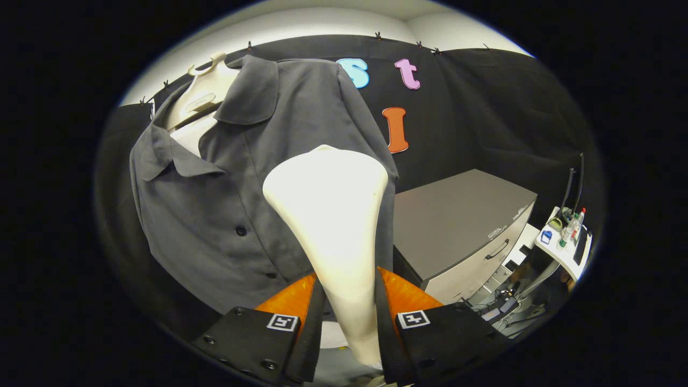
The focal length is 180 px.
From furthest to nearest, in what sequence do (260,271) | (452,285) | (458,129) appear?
1. (458,129)
2. (452,285)
3. (260,271)

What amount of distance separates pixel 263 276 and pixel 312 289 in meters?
0.190

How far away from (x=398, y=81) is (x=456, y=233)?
1070 millimetres

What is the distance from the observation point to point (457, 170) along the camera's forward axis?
4.234 ft

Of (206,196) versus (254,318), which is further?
(206,196)

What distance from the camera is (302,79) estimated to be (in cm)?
17.8

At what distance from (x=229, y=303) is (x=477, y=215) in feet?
2.051

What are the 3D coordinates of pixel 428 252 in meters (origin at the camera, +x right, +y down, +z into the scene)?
(0.163, 0.121, 0.317)

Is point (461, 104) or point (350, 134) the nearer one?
point (350, 134)

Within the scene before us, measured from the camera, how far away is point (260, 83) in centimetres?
14.8

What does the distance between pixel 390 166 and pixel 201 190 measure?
10.45 inches

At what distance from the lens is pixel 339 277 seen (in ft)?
0.372

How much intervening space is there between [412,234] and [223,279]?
1.339ft

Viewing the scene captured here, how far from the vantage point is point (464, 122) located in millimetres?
1025

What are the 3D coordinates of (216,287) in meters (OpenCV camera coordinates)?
(-0.248, 0.187, 0.218)

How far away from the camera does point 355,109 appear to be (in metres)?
0.213

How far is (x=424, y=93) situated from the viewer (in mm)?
929

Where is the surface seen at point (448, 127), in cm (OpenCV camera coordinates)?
(77.9, -66.3, 110.6)

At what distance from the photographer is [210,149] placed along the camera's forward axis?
0.534 feet

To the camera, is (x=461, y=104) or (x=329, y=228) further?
(x=461, y=104)

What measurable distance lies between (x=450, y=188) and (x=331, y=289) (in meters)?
0.576

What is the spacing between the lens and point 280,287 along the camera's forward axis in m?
0.254

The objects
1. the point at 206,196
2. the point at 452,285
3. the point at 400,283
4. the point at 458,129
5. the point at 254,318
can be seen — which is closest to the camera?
the point at 254,318
